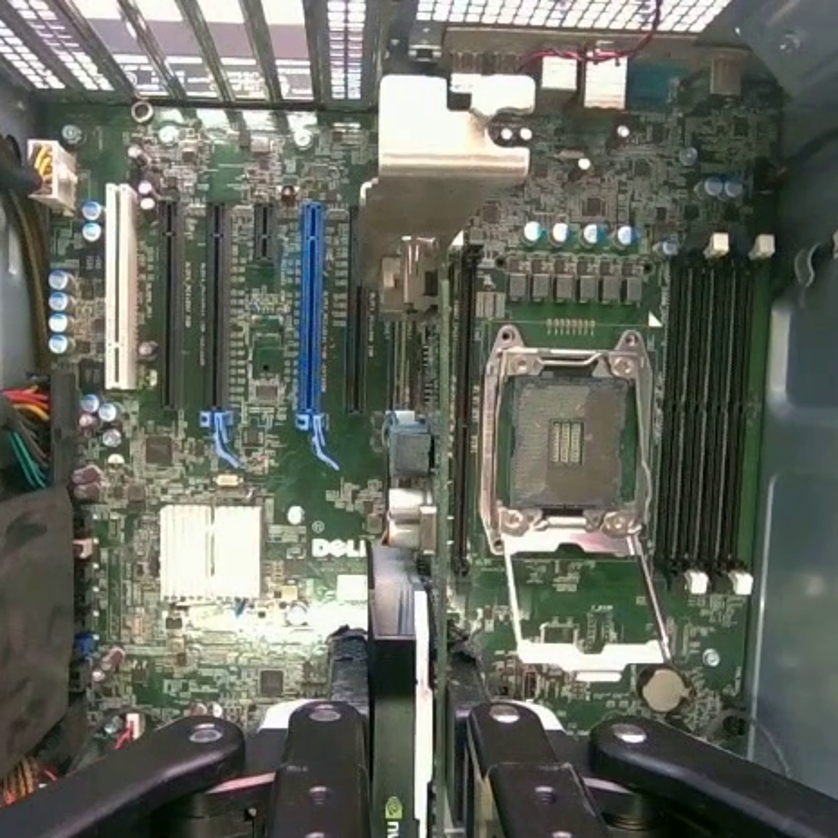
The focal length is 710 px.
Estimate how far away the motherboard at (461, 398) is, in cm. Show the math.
True span ≈ 30.1 cm
Edges: (83, 396), (757, 400)
Span in pixels = √((757 - 83)² + (400 - 396)²) = 674 px
Distance from the camera = focal length × true span / span in pixels = 710 × 30.1 / 674 = 31.7 cm
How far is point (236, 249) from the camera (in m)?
0.310
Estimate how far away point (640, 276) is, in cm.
31.5
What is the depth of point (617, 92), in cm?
28.1
